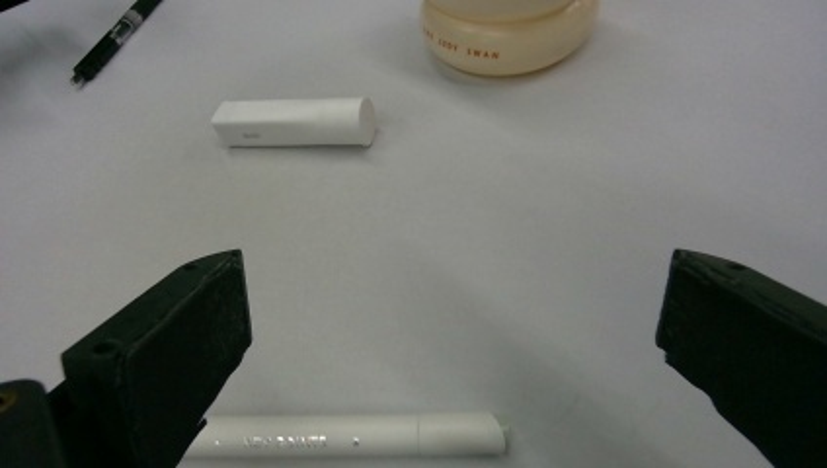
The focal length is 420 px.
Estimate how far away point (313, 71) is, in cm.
27.9
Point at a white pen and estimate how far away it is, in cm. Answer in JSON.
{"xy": [359, 435], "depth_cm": 13.7}
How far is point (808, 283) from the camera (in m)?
0.152
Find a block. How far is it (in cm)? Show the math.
Location: (295, 121)
Opposite edges: (211, 122), (375, 122)
Span in the image = 375 − 211 = 164 px
Physical span ≈ 9.1 cm
Depth = focal length × physical span / span in the image = 420 × 9.1 / 164 = 23.3 cm
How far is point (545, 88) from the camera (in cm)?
23.4
